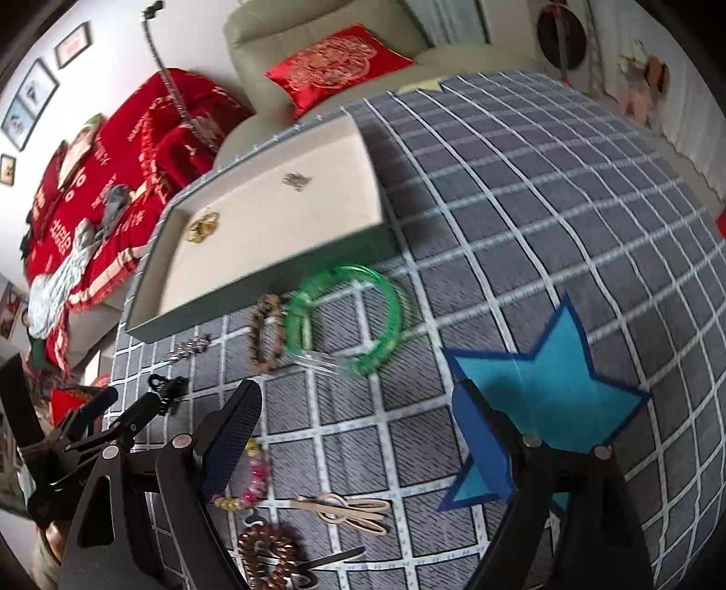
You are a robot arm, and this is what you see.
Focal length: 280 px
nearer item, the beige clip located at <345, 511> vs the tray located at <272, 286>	The beige clip
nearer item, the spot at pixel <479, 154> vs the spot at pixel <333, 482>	The spot at pixel <333, 482>
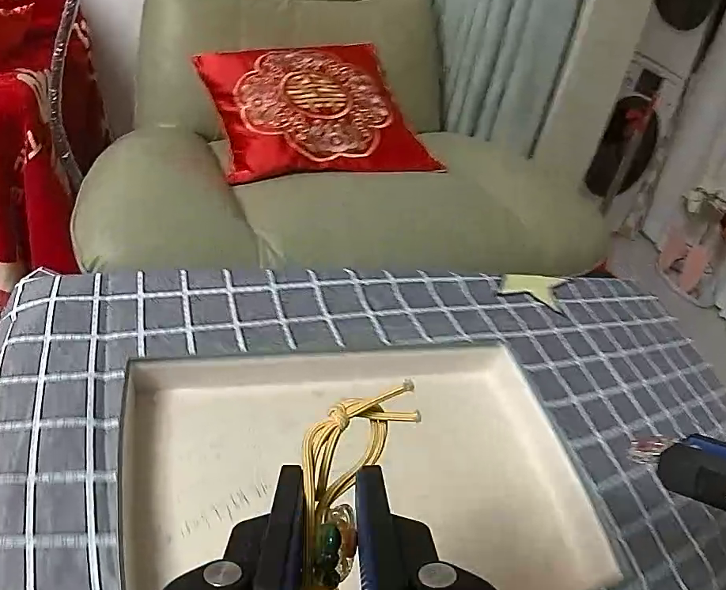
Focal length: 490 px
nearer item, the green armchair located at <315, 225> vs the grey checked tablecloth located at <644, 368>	The grey checked tablecloth
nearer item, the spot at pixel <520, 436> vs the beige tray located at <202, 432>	The beige tray located at <202, 432>
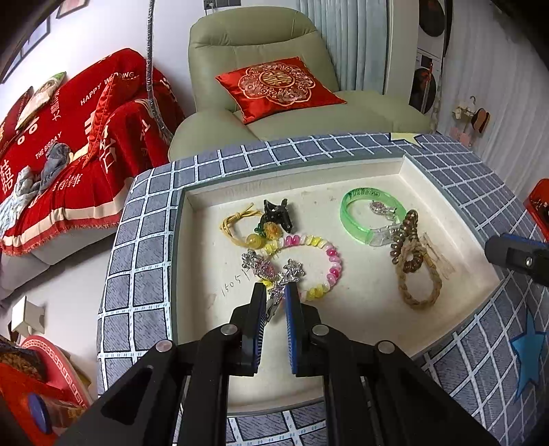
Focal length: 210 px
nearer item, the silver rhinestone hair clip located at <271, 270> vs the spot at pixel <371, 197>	The silver rhinestone hair clip located at <271, 270>
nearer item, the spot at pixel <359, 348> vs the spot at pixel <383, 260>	The spot at pixel <359, 348>
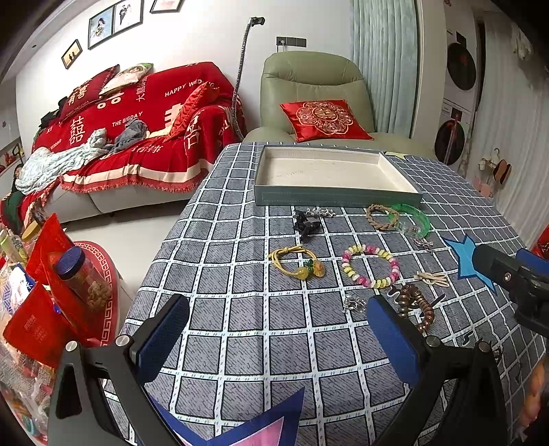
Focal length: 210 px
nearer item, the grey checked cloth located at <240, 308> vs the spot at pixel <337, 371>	The spot at pixel <337, 371>
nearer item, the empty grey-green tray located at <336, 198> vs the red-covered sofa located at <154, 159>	The empty grey-green tray
